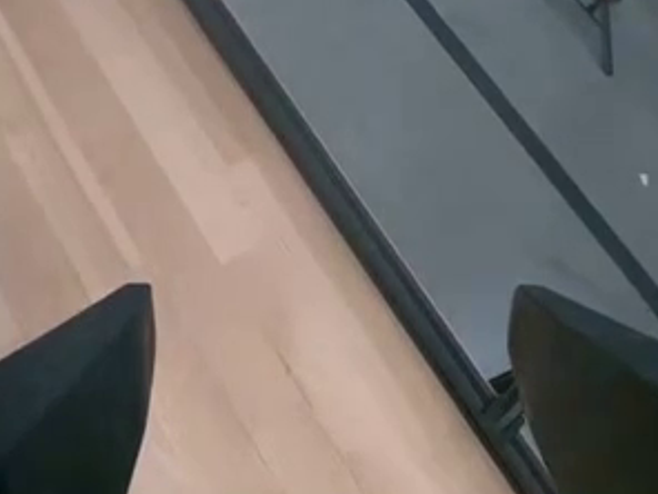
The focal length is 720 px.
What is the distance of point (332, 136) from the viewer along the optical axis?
1.743 m

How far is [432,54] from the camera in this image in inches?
79.41

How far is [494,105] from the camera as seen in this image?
2036 millimetres

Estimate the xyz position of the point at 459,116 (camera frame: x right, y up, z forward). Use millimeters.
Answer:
(342, 351, 1953)

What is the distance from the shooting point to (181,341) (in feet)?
1.590

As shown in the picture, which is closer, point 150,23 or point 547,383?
point 547,383

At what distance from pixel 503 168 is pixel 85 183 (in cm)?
158.3

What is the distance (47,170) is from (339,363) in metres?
0.250

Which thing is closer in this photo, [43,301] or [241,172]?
[43,301]

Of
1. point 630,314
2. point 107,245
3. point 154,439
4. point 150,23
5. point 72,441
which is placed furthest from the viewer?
point 630,314

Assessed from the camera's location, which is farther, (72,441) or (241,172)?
(241,172)

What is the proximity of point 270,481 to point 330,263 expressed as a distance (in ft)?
0.551

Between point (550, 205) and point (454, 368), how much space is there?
1498mm

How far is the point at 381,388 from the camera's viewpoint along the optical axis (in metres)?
0.534

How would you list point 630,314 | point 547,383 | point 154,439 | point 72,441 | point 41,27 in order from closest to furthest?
point 72,441 < point 547,383 < point 154,439 < point 41,27 < point 630,314

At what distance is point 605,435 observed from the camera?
0.083 metres

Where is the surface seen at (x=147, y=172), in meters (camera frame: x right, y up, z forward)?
(-0.136, 0.056, 0.525)

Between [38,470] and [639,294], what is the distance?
2.061 m

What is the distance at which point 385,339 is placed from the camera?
55.2cm

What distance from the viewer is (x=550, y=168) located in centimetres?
202.1

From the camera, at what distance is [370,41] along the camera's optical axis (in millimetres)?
1939

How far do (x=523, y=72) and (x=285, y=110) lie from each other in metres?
1.719

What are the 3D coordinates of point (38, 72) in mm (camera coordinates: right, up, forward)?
(-220, 132, 520)
